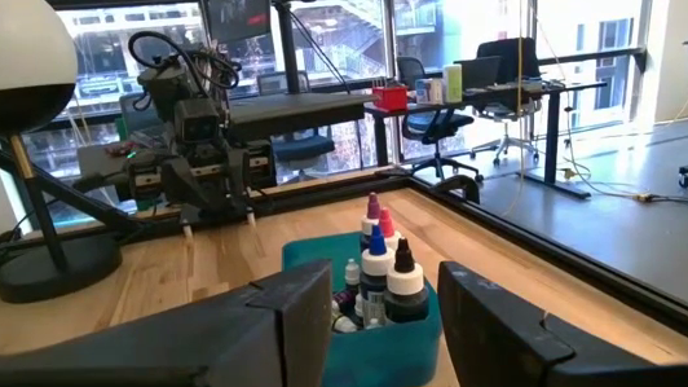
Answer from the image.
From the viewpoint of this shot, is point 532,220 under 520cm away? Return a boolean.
true
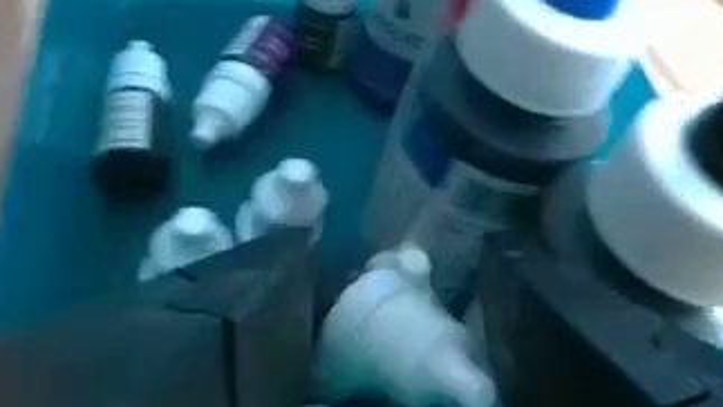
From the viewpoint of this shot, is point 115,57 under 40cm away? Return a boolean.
true
